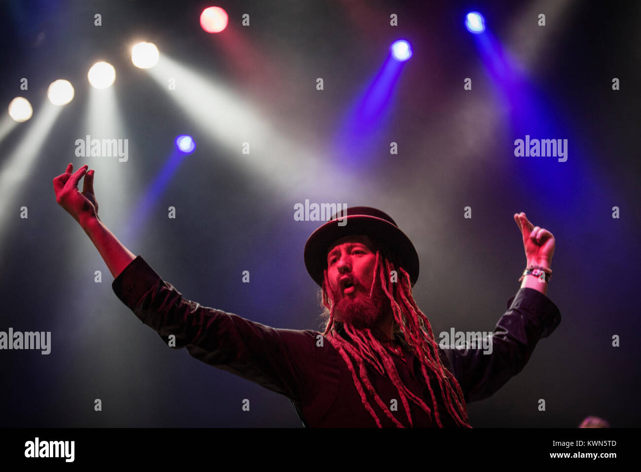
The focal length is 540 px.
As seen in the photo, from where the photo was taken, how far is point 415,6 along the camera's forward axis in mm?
3516

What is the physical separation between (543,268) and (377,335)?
920 millimetres

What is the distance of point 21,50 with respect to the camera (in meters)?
3.49

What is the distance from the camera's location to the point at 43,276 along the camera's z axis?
333cm

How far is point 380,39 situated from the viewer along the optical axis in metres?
3.51

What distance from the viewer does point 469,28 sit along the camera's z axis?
3477mm

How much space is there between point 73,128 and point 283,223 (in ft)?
4.93

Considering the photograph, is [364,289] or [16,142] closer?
[364,289]

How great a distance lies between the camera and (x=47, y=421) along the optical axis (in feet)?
10.4

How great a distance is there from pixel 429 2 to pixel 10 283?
321cm

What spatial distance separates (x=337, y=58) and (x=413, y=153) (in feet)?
2.69

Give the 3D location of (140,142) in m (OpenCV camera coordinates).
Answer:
(-1.15, -0.59, 3.43)

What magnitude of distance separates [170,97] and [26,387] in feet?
6.51

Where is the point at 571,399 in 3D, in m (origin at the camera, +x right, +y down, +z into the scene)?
(1.45, 0.94, 3.11)

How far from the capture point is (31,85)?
346 centimetres

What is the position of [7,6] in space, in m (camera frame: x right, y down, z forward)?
(-2.03, -1.48, 3.48)

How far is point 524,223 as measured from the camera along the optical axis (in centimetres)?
272

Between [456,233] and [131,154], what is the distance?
2.10 m

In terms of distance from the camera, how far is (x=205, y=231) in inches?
131

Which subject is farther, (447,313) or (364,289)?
(447,313)
